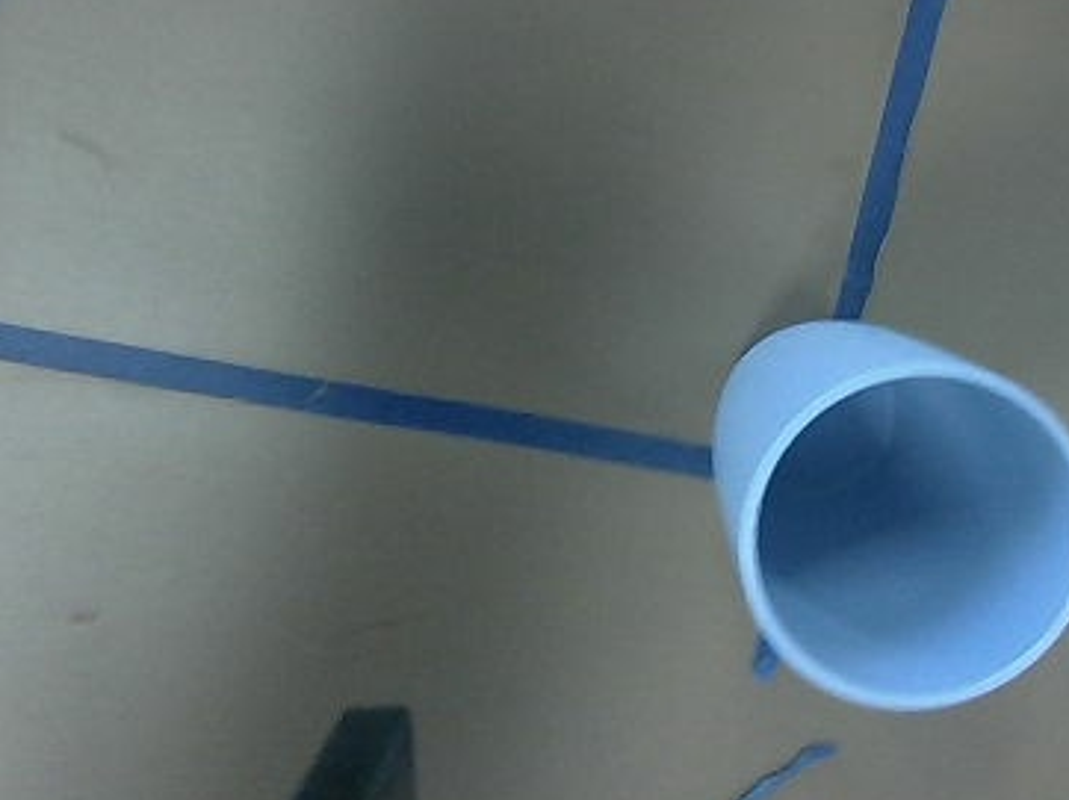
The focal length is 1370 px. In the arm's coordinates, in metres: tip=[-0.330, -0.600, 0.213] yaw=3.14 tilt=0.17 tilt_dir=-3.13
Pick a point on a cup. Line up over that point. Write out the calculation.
Cup: at (905, 500)
Where the gripper would land: (624, 370)
Error right in the image ≈ 0.076 m
Error up in the image ≈ -0.038 m
Image right, in the arm's axes = (cos(yaw), sin(yaw)) = (cos(3.14), sin(3.14)) = (-1.000, 0.002)
Image up, in the arm's axes = (-sin(yaw), cos(yaw)) = (-0.002, -1.000)
Move = error right × image right + error up × image up = 0.076 × (-1.000, 0.002) + (-0.038) × (-0.002, -1.000) = (-0.076, 0.038) m
New position = tip + move = (-0.330, -0.600) + (-0.076, 0.038) = (-0.406, -0.562) m
Distance to move = √((-0.076)² + 0.038²) = 0.085 m
Lined up already (within 0.02 m)? 0.085 ≥ 0.02, so no
